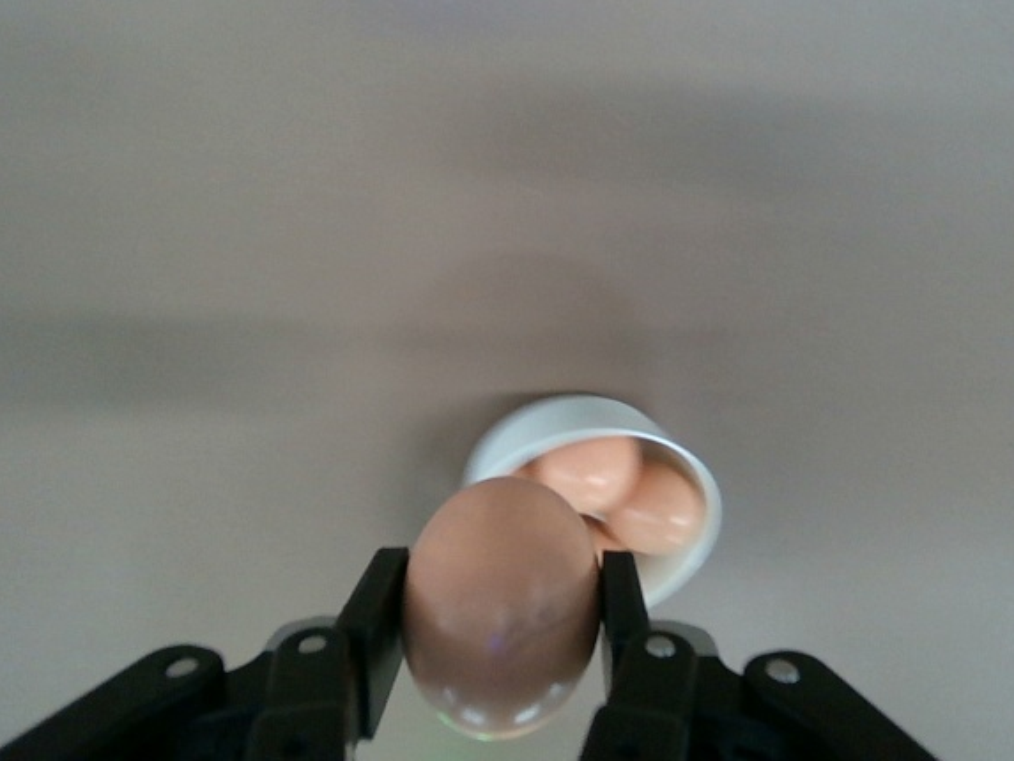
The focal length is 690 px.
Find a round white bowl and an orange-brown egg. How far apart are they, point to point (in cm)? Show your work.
Round white bowl: at (551, 423), depth ≈ 29.1 cm
Orange-brown egg: at (660, 517), depth ≈ 29.9 cm
Offset across the image ≈ 6.4 cm
Depth offset = 29.9 − 29.1 = 0.8 cm
Distance = √(offset across the image² + depth offset²) = √(6.4² + 0.8²) = 6.4 cm
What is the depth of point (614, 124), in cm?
26.2
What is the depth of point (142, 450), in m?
0.289
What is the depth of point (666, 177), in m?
0.276
